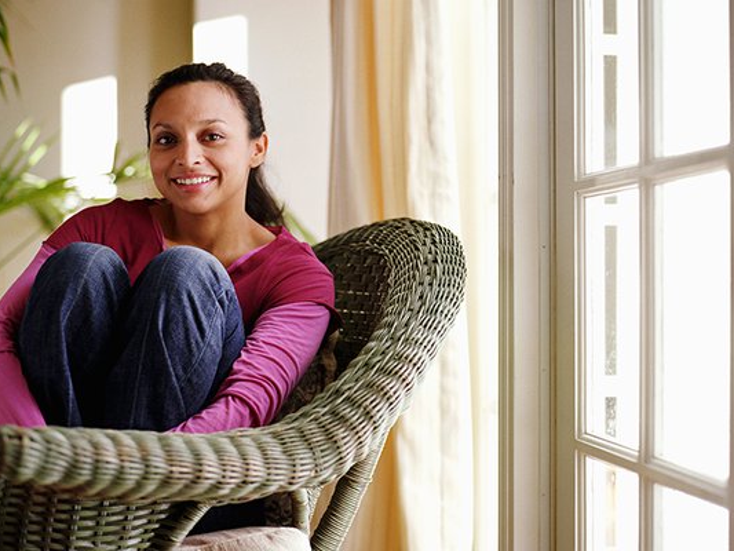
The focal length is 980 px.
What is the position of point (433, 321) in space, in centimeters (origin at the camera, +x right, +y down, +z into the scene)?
(10, 7, 150)

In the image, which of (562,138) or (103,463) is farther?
(562,138)

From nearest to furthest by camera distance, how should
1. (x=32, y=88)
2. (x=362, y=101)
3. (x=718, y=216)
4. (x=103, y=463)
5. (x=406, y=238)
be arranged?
(x=103, y=463), (x=718, y=216), (x=406, y=238), (x=362, y=101), (x=32, y=88)

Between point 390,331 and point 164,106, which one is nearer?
point 390,331

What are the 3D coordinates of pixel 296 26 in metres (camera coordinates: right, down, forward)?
(-0.22, -0.79, 3.09)

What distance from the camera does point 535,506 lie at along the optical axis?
2.04 metres

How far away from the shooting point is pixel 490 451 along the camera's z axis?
7.16ft

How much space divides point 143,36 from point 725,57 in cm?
217

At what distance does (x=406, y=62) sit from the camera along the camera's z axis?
7.06 feet

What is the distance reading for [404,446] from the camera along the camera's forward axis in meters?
2.11

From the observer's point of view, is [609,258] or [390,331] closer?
[390,331]

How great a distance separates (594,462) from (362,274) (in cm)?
58

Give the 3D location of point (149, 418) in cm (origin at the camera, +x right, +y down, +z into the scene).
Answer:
(-29, 19, 131)

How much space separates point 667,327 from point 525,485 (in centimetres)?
59

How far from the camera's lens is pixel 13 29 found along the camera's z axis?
3.07m

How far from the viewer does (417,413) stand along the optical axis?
2.10 m

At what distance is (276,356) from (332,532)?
325 mm

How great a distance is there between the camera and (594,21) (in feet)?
6.25

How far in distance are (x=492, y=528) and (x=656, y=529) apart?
0.58 metres

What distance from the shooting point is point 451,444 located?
2.07 metres

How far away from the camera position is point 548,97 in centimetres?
206

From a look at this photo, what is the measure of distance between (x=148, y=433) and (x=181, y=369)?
0.83 feet

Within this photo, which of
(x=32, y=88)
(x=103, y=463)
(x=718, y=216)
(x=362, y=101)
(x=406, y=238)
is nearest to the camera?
(x=103, y=463)
